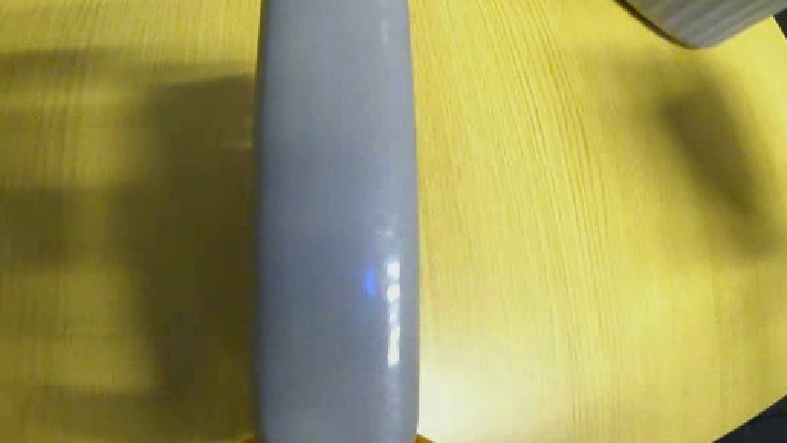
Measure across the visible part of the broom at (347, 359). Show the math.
Actual size ≈ 3.7 cm
Opposite edges: (255, 359), (419, 359)
Size in pixels = 419 - 255 = 164 px
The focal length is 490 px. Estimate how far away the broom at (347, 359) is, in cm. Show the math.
Depth = focal length × actual size / size in pixels = 490 × 3.7 / 164 = 11.1 cm
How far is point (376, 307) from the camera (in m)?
0.104
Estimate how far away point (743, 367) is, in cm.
23.8
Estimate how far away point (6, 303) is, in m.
0.168
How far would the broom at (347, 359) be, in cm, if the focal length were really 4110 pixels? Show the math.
Depth = focal length × actual size / size in pixels = 4110 × 3.7 / 164 = 92.7 cm
